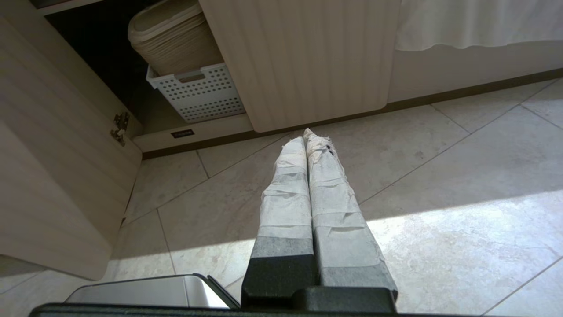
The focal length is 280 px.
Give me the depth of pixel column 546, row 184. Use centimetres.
Approximately 69.6cm
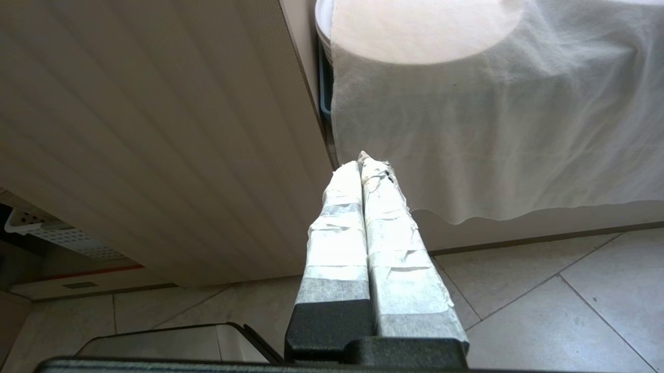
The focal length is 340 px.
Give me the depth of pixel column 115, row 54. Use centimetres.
Approximately 26.9cm
